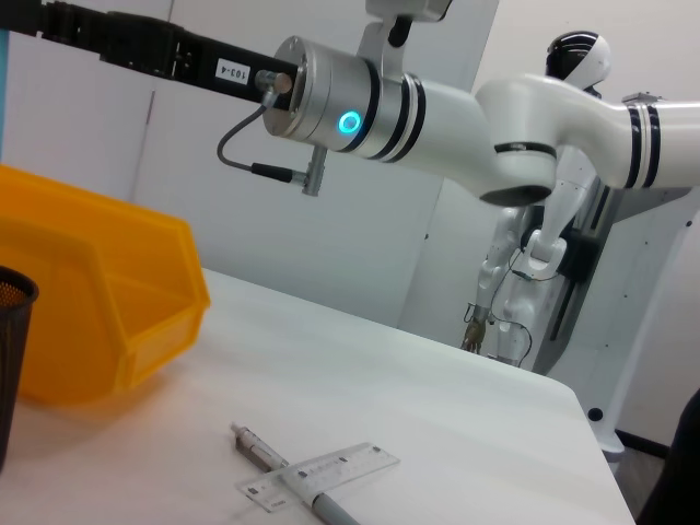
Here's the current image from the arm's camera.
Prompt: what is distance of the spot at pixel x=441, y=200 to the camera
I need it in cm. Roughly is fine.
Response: 270 cm

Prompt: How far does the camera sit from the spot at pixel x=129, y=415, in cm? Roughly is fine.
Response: 46 cm

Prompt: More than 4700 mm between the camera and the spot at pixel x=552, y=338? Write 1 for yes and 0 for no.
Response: 0

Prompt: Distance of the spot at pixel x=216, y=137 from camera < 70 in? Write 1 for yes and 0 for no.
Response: 1

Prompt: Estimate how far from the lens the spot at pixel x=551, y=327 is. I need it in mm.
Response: 2015 mm

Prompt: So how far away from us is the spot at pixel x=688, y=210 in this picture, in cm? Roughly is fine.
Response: 188 cm

